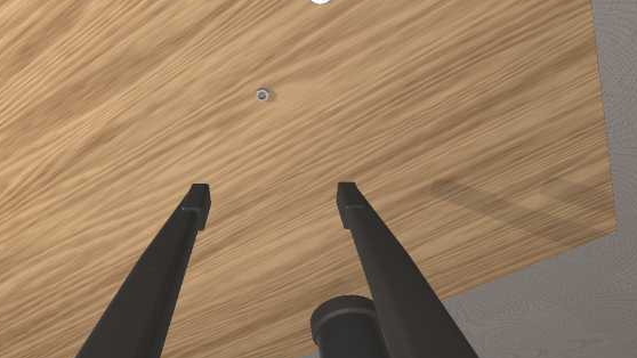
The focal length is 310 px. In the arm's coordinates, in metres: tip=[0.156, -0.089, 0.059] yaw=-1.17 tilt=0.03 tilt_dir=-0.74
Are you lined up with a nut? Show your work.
Nut: at (261, 90)
Where the gripper would land: (268, 119)
Offset right in the picture ~ -0.006 m
Offset up in the picture ~ 0.027 m
Picture right, in the arm's axes = (cos(yaw), sin(yaw)) = (cos(-1.17), sin(-1.17)) = (0.390, -0.921)
Picture up, in the arm's axes = (-sin(yaw), cos(yaw)) = (0.921, 0.390)
Move = offset right * picture right + offset up * picture up = -0.006 * (0.390, -0.921) + 0.027 * (0.921, 0.390) = (0.023, 0.016) m
Target = tip + move = (0.156, -0.089) + (0.023, 0.016) = (0.179, -0.073) m
Length of the move = sqrt(0.023**2 + 0.016**2) = 0.028 m
Lined up (within 0.02 m)? 0.028 >= 0.02, so no
